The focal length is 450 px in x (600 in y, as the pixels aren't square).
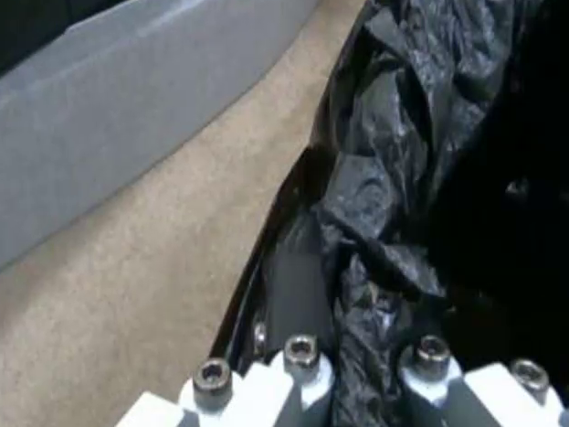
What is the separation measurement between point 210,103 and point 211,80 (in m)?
0.033

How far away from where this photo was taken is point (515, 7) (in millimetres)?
163

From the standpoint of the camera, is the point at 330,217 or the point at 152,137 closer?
the point at 330,217

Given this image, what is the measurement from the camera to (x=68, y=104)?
1.675 feet

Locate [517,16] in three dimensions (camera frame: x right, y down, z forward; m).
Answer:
(0.086, -0.054, 0.164)

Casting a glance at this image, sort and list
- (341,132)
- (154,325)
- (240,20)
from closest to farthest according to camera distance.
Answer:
(341,132), (154,325), (240,20)

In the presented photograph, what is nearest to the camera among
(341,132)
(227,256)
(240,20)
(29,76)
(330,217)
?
(330,217)

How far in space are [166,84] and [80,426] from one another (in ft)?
1.117

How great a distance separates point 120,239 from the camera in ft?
1.960

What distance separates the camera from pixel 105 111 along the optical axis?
557mm

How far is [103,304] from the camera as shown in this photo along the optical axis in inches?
21.50

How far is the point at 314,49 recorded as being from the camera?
0.885 meters

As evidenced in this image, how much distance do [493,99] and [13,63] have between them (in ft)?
1.531

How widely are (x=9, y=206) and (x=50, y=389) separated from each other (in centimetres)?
16.3

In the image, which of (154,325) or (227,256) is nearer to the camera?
(154,325)

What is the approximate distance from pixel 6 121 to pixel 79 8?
124mm

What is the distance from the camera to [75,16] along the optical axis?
20.01 inches

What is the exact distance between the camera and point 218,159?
0.699 metres

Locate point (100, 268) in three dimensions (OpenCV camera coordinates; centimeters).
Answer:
(-23.3, 5.3, 57.1)

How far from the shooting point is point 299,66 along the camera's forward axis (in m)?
0.850

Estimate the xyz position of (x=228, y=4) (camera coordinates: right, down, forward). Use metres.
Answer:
(-0.078, -0.224, 0.650)

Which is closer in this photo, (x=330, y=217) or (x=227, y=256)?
(x=330, y=217)

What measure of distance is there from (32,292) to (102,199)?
0.420 ft
